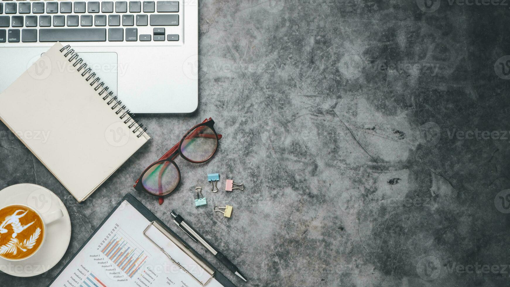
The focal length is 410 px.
### Estimate which is larger: the black keyboard key at (72,34) or the notebook spiral binding.
The notebook spiral binding wins.

### I need the length of the eyeglasses.
I'd guess 13.2 cm.

### Before I go further, how long is the black pen?
14.3 cm, roughly.

### For my lab report, what is the width of the notebook spiral binding?
1.6 cm or so.

